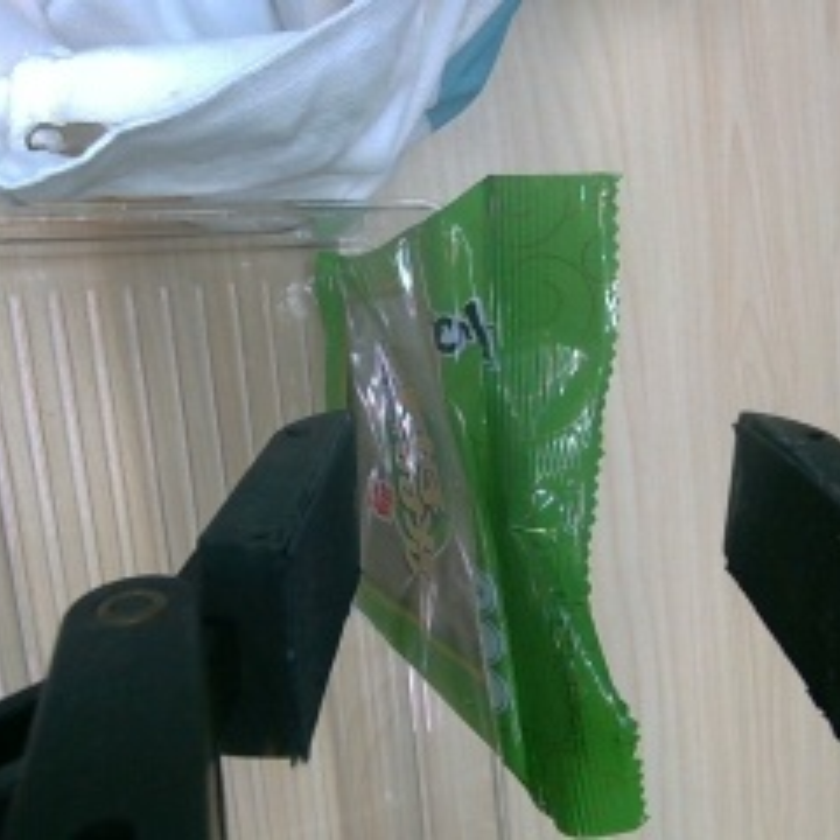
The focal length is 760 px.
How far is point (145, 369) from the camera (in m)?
0.24
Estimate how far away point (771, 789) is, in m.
0.36
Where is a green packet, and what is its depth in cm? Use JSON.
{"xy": [470, 313], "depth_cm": 13.0}
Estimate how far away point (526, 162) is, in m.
0.28
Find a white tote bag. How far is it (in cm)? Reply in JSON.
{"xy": [50, 99], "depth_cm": 15.8}
